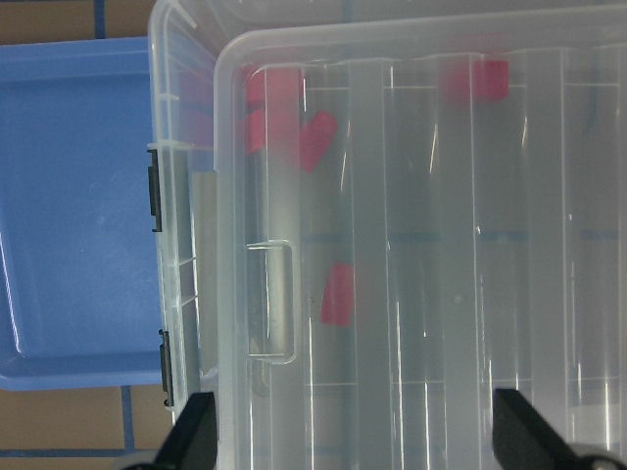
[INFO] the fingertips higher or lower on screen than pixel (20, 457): Higher
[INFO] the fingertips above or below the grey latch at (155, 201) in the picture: Below
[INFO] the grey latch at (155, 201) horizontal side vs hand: Left
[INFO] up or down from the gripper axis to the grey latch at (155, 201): Up
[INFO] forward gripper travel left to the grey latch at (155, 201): 14.2 cm
